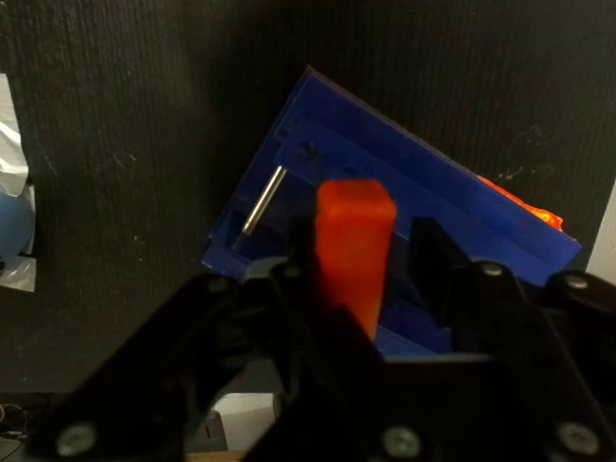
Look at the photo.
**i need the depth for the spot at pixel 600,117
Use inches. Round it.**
10in or so.

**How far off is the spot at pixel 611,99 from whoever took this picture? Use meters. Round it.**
0.26m from the camera.

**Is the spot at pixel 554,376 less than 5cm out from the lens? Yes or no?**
no

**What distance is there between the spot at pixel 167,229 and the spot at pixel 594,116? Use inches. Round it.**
Approximately 10in.

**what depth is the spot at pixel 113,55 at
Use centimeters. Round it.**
Somewhere near 24cm.

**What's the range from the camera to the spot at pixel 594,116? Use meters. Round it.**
I'd estimate 0.26m.

